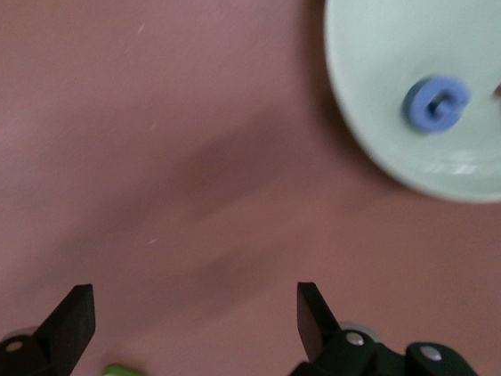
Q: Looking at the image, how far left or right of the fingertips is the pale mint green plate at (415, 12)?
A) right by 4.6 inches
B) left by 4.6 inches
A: A
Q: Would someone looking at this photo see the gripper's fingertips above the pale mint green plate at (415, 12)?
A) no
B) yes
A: A
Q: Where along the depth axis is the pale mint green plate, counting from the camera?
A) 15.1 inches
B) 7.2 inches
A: B
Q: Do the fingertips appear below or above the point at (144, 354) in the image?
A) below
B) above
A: B
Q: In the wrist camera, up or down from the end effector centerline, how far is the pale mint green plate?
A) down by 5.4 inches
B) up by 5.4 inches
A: B
